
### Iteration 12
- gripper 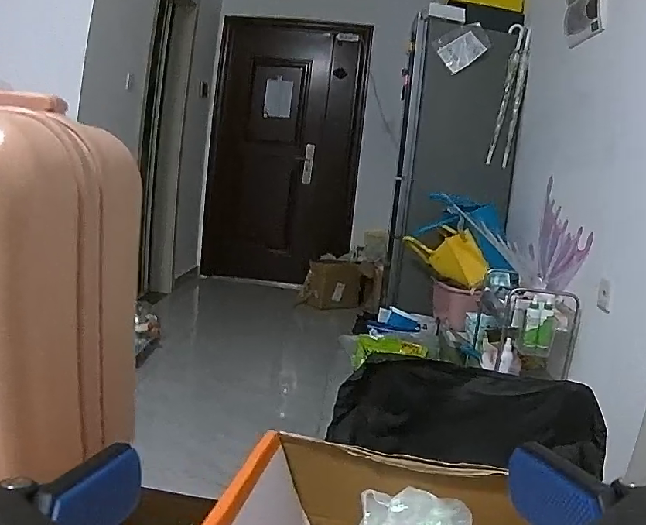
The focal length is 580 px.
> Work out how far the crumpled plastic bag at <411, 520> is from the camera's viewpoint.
That's 27.3 centimetres.
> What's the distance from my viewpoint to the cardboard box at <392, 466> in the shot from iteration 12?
The cardboard box at <392, 466> in the shot from iteration 12 sits about 31.1 centimetres away.

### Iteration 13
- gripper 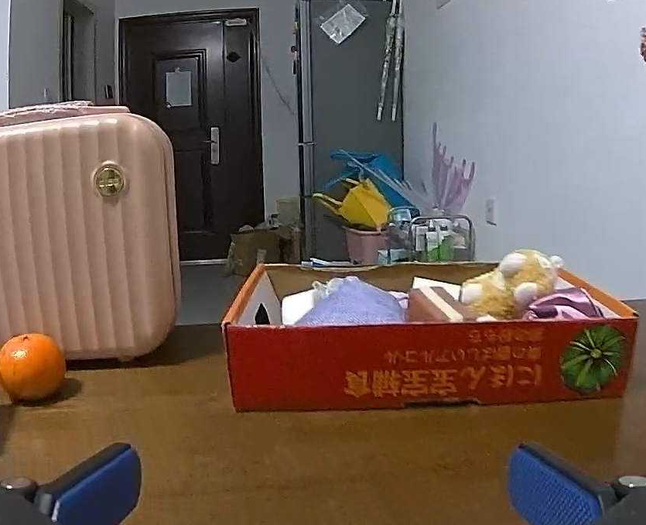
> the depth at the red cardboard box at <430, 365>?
Approximately 42.0 centimetres.

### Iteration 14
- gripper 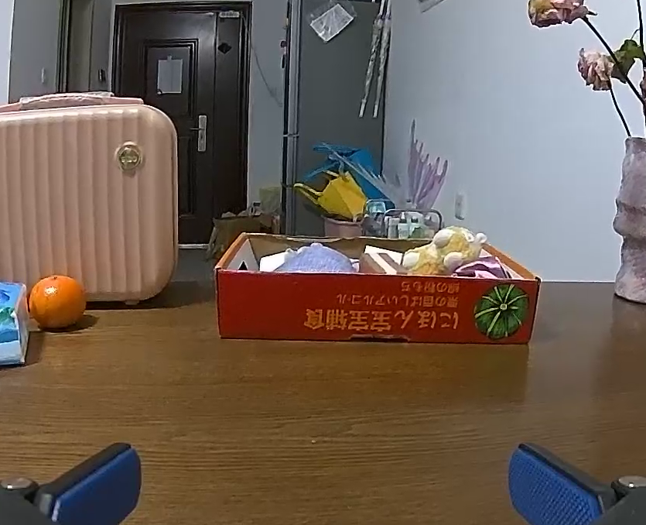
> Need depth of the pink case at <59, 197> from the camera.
The pink case at <59, 197> sits about 61.3 centimetres away.
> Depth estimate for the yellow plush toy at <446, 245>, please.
Its depth is about 63.5 centimetres.
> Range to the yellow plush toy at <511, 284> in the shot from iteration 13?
I'd estimate 49.1 centimetres.
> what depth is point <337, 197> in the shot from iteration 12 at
Close to 455.1 centimetres.
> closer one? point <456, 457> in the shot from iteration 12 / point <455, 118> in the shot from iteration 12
Point <456, 457> in the shot from iteration 12 is in front.
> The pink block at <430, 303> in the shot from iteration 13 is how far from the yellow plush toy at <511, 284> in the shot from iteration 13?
It's about 8.6 centimetres.
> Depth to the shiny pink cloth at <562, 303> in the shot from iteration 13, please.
About 45.5 centimetres from the camera.
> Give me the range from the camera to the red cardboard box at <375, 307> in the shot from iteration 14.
It's roughly 56.4 centimetres from the lens.
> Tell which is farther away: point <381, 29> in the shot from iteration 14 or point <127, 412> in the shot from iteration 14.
My answer is point <381, 29> in the shot from iteration 14.
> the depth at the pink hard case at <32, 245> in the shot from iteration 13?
48.6 centimetres, roughly.
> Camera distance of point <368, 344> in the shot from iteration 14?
Roughly 56.4 centimetres from the viewpoint.
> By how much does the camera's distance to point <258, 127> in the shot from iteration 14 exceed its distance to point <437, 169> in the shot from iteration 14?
251.7 centimetres farther.
